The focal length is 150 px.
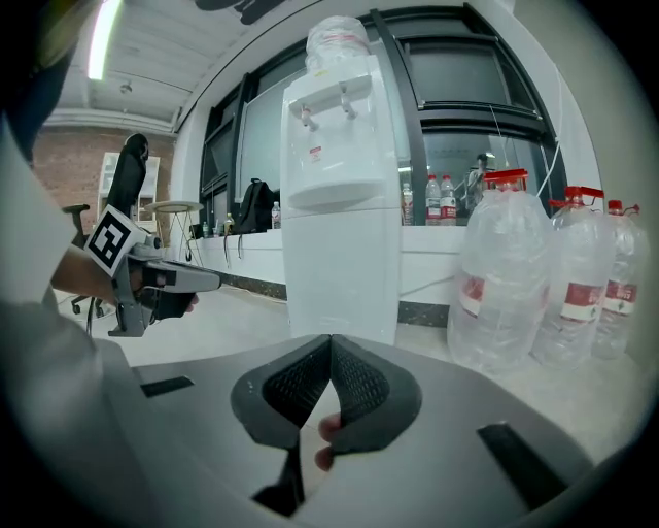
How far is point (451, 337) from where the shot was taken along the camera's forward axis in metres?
0.350

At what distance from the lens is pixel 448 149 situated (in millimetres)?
642

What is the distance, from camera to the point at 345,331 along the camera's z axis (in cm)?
36.2

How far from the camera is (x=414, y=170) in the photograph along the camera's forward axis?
2.254 ft

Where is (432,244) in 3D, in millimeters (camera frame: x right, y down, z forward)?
(360, -46, 490)

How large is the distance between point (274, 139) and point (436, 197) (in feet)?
4.574

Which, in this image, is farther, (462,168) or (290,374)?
(462,168)

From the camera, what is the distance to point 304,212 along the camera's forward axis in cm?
36.4

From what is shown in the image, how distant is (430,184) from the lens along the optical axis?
563 millimetres

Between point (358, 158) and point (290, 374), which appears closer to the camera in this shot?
point (290, 374)

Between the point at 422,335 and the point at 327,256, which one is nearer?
the point at 327,256

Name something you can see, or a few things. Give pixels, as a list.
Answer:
- clear bottle (337, 40)

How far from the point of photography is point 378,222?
0.977 feet

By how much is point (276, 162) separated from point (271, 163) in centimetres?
6.6

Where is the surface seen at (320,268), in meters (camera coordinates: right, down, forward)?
(-0.024, 0.026, 0.370)

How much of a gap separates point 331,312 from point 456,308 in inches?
14.22

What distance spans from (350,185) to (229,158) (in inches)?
73.42

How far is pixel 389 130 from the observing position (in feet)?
0.845
